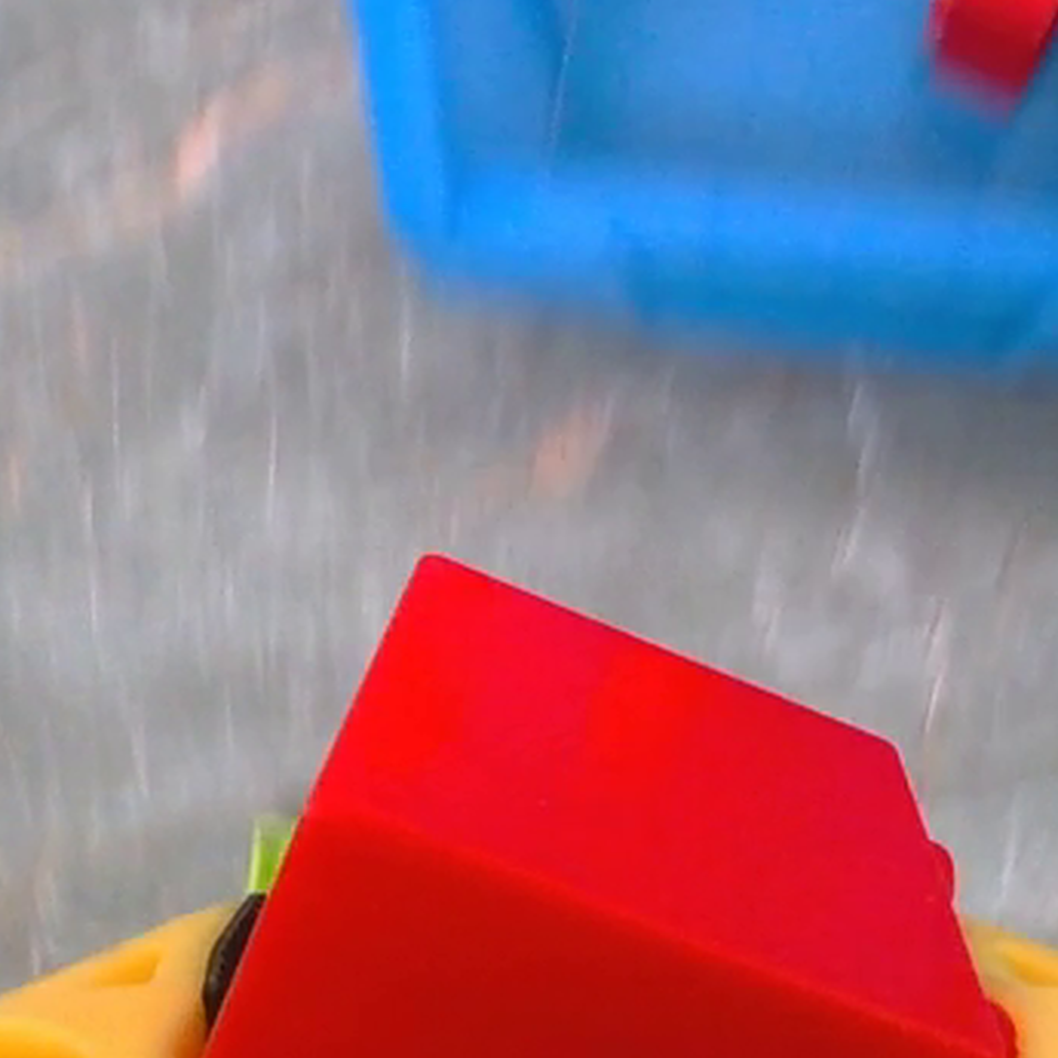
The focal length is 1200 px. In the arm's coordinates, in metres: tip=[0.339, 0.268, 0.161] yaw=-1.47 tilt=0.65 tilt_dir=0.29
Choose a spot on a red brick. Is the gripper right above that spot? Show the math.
Red brick: at (602, 976)
Spot straight below the gripper: (603, 986)
Error right in the image ≈ 0.005 m
Error up in the image ≈ 0.006 m
Image right, in the arm's axes = (cos(yaw), sin(yaw)) = (cos(-1.47), sin(-1.47)) = (0.101, -0.995)
Image up, in the arm's axes = (-sin(yaw), cos(yaw)) = (0.995, 0.101)
Move = error right × image right + error up × image up = 0.005 × (0.101, -0.995) + 0.006 × (0.995, 0.101) = (0.006, -0.004) m
New position = tip + move = (0.339, 0.268) + (0.006, -0.004) = (0.345, 0.264) m
Distance to move = √(0.006² + (-0.004)²) = 0.007 m
Lined up (within 0.02 m)? 0.007 < 0.02, so yes
